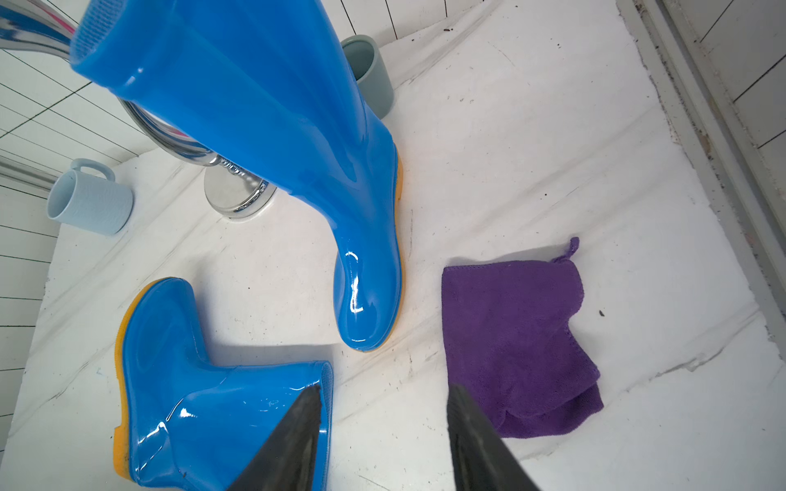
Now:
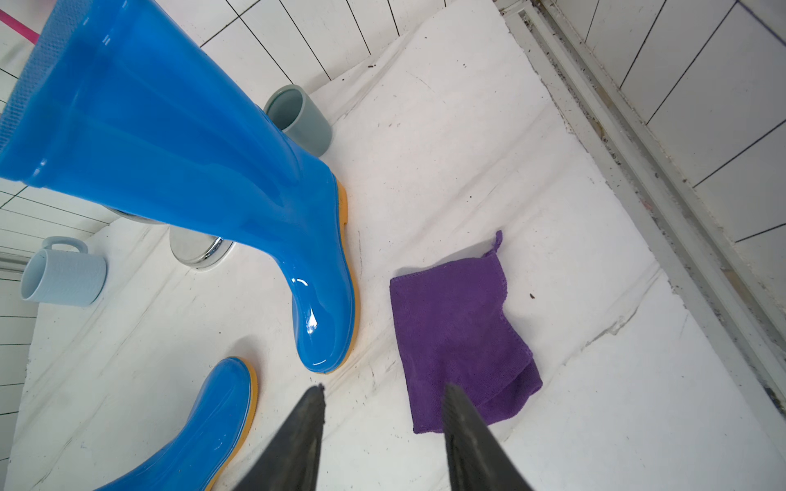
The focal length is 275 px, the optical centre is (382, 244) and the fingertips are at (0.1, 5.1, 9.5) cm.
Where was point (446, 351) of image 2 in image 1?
[504, 355]
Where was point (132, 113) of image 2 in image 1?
[226, 30]
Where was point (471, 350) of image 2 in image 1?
[530, 358]
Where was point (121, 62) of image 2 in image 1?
out of view
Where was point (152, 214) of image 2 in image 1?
[225, 151]
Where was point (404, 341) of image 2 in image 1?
[452, 334]
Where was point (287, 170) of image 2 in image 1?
[355, 130]
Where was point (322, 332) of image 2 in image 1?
[367, 310]
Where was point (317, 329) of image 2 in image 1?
[362, 305]
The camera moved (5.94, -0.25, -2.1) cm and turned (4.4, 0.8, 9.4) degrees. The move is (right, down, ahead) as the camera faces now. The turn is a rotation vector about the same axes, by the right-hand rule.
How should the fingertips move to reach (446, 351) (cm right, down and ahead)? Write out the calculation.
Match in image 1: (504, 355)
Lens distortion: small
Corrected for the turn = (504, 355) rotated by (-4.4, -0.8, -9.4) degrees = (522, 357)
Disparity in x = 522 - 446 = 76 px
Pixels from centre = 522 - 382 = 140 px
Depth = (focal length · move right - pixels from centre · move ahead) / disparity = (275 · 5.94 - 140 · (-2.1)) / 76 = (1633.5 - (-294)) / 76 = 1927.5 / 76 = 25.4 cm
Right of the camera ≈ 5.9 cm
Down from the camera ≈ 9.2 cm
Offset = (right, down, depth) - fingertips = (5.9, 9.2, 25.4) - (0.1, 5.1, 9.5) = (5.8, 4.1, 15.9) cm
Between the fingers? no
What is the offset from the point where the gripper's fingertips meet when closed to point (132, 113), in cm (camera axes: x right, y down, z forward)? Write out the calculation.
Match in image 1: (226, 30)
Lens distortion: small
Corrected for the turn = (226, 30) rotated by (-4.4, -0.8, -9.4) degrees = (199, 87)
Disparity in x = 199 - 132 = 67 px
Pixels from centre = 199 - 382 = -183 px
Depth = (focal length · move right - pixels from centre · move ahead) / disparity = (275 · 5.94 - (-183) · (-2.1)) / 67 = (1633.5 - 384.3) / 67 = 1249.2 / 67 = 18.6 cm
Right of the camera ≈ -16.9 cm
Down from the camera ≈ -8.4 cm
Offset = (right, down, depth) - fingertips = (-16.9, -8.4, 18.6) - (0.1, 5.1, 9.5) = (-17.0, -13.5, 9.1) cm
Between the fingers? no
